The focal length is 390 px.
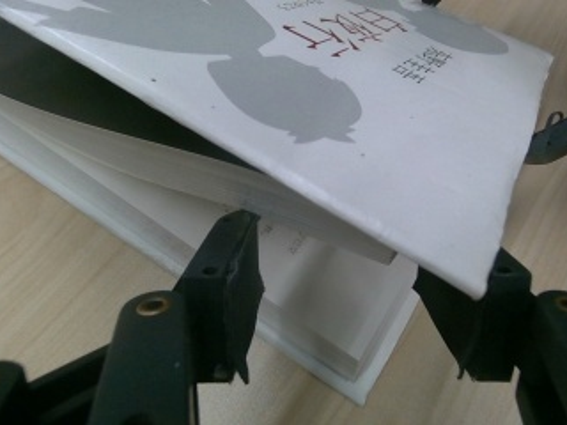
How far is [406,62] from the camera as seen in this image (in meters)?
0.10

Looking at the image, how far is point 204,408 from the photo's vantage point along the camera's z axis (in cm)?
13.4

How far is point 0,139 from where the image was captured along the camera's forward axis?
183 mm

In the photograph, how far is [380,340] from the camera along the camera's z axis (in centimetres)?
13.9

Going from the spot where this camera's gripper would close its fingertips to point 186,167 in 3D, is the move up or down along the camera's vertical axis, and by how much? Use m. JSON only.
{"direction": "up", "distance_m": 0.019}

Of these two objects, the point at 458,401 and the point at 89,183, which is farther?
the point at 89,183

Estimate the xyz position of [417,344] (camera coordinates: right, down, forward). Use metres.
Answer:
(0.049, 0.049, 0.139)

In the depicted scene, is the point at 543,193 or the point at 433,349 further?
the point at 543,193

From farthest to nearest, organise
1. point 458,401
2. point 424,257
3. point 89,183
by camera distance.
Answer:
point 89,183 > point 458,401 > point 424,257

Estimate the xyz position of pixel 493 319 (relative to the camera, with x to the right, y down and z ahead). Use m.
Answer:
(0.038, 0.019, 0.067)

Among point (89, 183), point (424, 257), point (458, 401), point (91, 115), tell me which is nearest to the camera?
point (424, 257)

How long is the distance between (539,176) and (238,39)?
0.491 ft

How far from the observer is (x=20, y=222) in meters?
0.17

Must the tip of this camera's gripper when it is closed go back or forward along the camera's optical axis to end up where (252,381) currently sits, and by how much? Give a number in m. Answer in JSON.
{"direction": "forward", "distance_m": 0.024}

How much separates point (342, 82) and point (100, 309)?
12.6cm

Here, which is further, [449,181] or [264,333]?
[264,333]

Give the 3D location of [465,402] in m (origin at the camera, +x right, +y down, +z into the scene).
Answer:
(0.063, 0.066, 0.129)

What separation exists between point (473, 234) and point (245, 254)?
0.05 meters

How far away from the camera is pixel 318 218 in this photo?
0.290 ft

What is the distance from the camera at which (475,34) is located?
0.459 feet

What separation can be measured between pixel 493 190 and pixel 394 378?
0.296 ft

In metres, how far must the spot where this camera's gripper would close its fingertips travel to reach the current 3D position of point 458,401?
0.07

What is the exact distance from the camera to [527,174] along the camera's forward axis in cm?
16.9

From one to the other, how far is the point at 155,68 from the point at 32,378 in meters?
0.12

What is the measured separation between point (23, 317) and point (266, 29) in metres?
0.14

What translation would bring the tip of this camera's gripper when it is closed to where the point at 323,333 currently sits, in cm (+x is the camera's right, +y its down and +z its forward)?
(-0.3, 3.2, 1.1)

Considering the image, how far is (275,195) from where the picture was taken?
0.09 m
